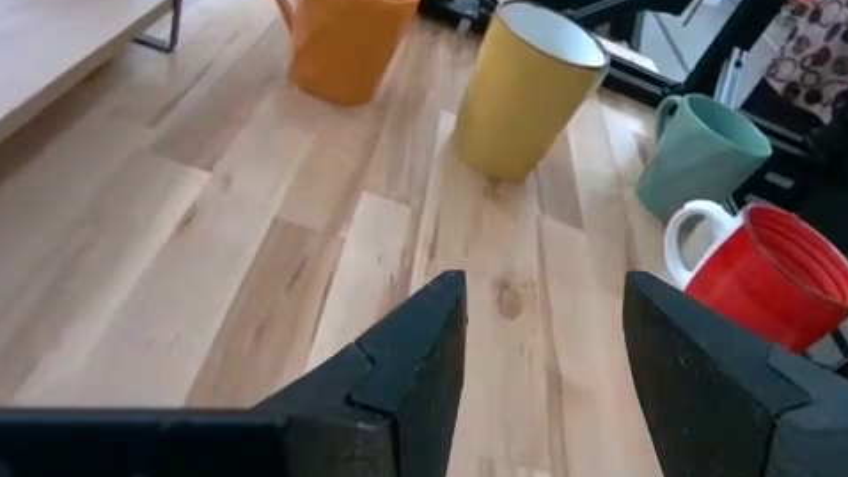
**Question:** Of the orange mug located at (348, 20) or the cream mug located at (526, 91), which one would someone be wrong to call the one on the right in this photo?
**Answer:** the orange mug

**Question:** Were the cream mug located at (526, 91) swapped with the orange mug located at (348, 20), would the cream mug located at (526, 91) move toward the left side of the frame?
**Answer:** yes

